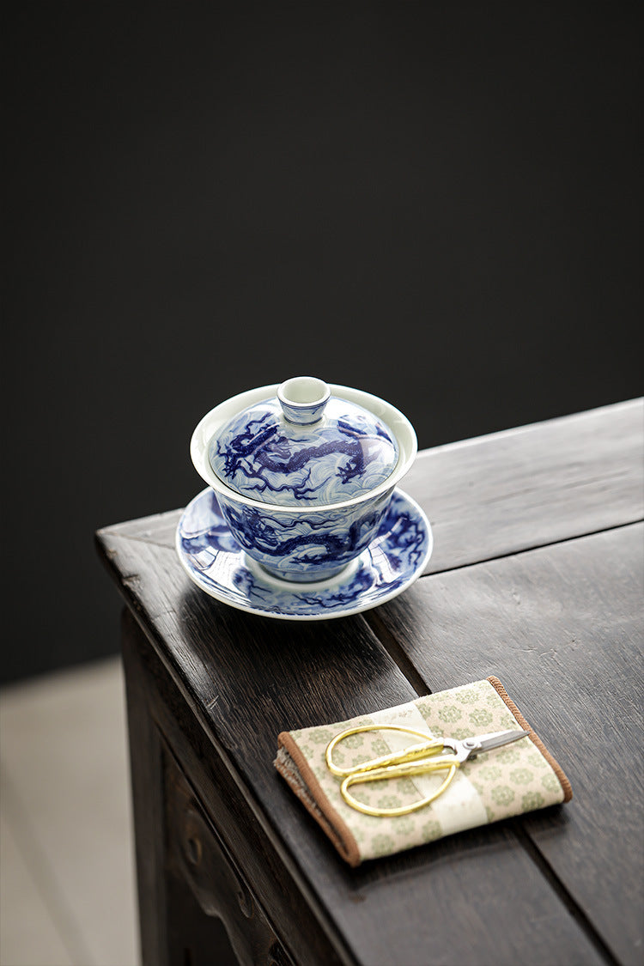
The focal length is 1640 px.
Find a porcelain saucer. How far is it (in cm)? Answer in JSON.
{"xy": [304, 599], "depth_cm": 75.8}
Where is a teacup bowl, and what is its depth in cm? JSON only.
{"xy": [304, 525], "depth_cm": 72.3}
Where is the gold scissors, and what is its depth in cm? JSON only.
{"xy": [411, 762], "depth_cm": 66.7}
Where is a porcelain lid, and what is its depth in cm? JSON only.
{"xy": [303, 447], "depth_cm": 71.9}
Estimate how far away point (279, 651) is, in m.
0.74
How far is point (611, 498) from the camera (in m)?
0.85
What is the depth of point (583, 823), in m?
0.66
